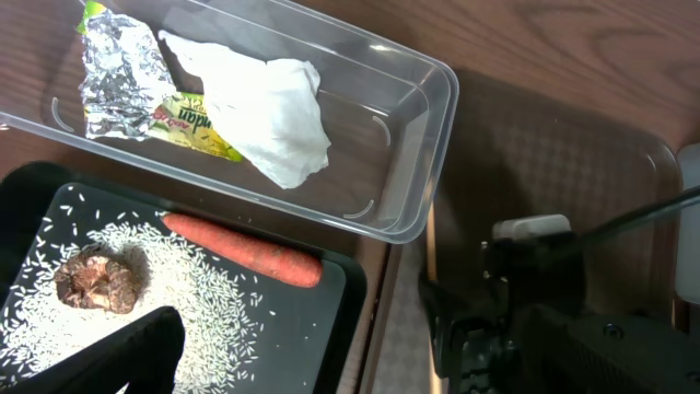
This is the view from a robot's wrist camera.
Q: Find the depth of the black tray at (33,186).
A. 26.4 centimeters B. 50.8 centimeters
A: A. 26.4 centimeters
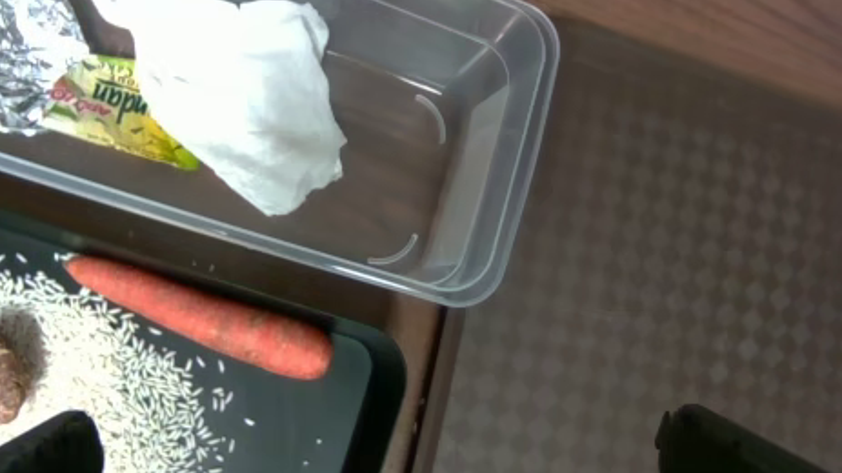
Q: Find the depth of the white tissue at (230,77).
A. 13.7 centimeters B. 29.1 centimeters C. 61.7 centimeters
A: B. 29.1 centimeters
